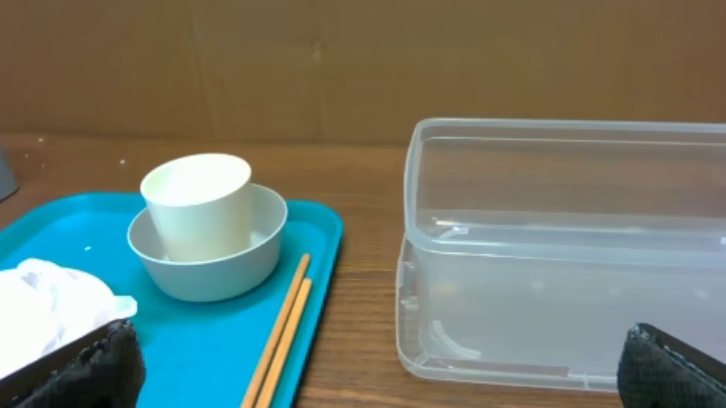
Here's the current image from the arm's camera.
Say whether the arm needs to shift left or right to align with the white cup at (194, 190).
For the white cup at (194, 190), it's left.
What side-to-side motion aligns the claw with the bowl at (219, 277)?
That's 112mm to the left.
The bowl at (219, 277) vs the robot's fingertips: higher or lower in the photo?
In the photo, the bowl at (219, 277) appears higher than the robot's fingertips.
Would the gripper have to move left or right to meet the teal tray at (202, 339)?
Left, no doubt.
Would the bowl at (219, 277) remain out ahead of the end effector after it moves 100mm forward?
Yep.
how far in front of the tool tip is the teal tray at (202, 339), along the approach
188mm in the pointing direction.
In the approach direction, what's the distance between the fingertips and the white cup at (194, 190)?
Roughly 237mm.
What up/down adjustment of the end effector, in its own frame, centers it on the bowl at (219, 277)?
The TCP, moving up or down in the end effector's frame to center on the bowl at (219, 277), needs to go 146mm down.
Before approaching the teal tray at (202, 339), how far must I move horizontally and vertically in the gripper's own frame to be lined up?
The in-plane displacement from the gripper axis to the teal tray at (202, 339) amounts to 121mm to the left and 179mm down.
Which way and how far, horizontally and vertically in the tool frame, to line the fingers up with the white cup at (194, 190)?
Move the gripper 129mm to the left and 89mm down.
